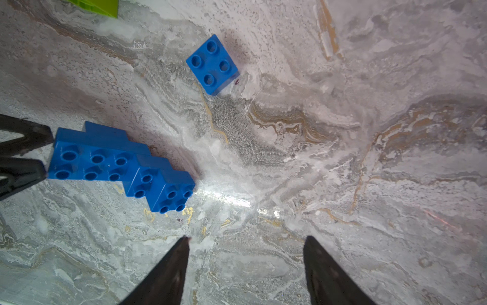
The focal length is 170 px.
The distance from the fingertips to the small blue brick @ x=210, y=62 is 127 mm.
